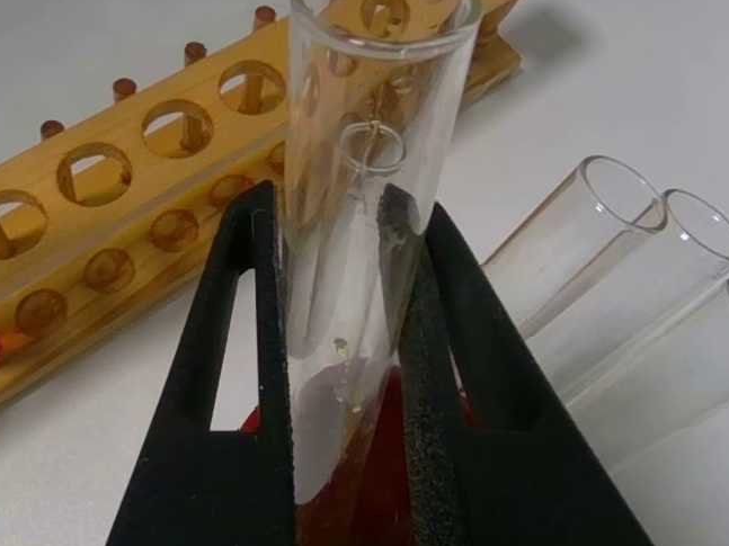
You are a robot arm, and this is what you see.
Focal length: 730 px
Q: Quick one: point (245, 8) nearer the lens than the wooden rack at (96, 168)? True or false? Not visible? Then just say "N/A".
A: False
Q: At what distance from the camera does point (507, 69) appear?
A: Roughly 354 millimetres
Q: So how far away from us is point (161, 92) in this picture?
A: Roughly 219 millimetres
